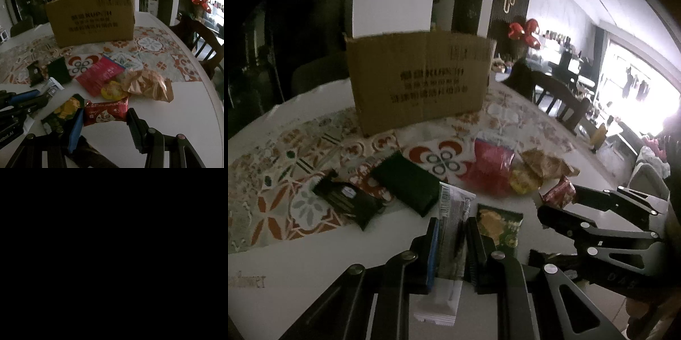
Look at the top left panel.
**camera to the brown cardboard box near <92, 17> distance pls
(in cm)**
around 22.6 centimetres

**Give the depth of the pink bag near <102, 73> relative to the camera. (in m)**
around 0.176 metres

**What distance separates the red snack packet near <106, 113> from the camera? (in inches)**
around 4.3 inches

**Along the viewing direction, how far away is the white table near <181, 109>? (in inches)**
around 5.6 inches

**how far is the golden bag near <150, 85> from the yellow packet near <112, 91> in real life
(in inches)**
around 2.2 inches

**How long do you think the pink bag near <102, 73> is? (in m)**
around 0.074 metres

